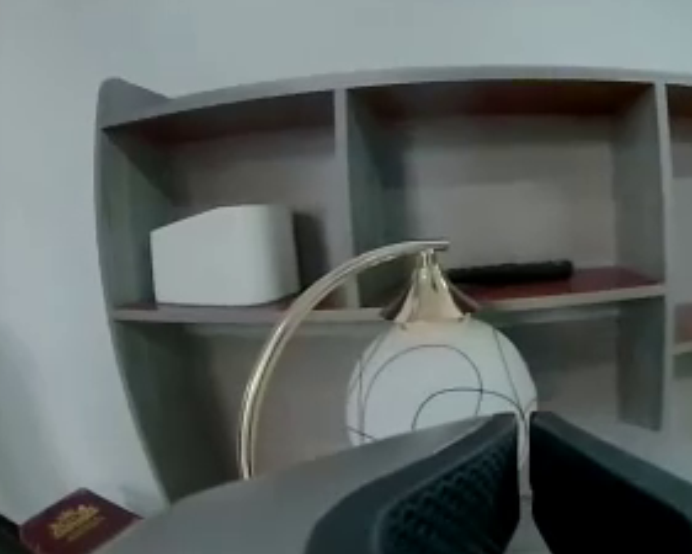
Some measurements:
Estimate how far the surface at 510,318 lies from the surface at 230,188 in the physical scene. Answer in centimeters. The Euclidean distance from the surface at 230,188 to the surface at 510,318 measures 41.5 cm.
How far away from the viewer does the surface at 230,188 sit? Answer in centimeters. The surface at 230,188 sits 53.9 cm from the camera.
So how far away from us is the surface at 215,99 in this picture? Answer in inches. From the viewpoint of this photo, the surface at 215,99 is 15.3 in away.
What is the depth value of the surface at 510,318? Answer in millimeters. Looking through the camera, the surface at 510,318 is about 438 mm away.
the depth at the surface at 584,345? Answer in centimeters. In this image, the depth of the surface at 584,345 is roughly 41.4 cm.
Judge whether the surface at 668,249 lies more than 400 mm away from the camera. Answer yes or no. No
